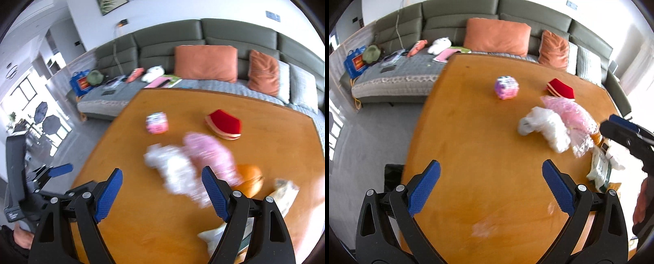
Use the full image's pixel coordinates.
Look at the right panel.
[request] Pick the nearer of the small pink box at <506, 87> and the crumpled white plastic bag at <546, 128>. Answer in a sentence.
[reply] When the small pink box at <506, 87> and the crumpled white plastic bag at <546, 128> are compared by distance to the camera, the closer is the crumpled white plastic bag.
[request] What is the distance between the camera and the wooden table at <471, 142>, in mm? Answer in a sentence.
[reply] The wooden table at <471, 142> has a depth from the camera of 224 mm.
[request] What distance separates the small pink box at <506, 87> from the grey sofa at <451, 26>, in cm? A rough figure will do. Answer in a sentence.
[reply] The small pink box at <506, 87> and the grey sofa at <451, 26> are 109 cm apart.
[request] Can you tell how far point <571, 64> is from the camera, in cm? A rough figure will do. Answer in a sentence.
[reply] The z-distance from the camera to point <571, 64> is 87 cm.
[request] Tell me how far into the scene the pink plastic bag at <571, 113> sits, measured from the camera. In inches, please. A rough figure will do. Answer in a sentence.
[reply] Relative to the camera, the pink plastic bag at <571, 113> sits at a depth of 8 in.
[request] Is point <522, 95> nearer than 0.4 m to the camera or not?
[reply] yes
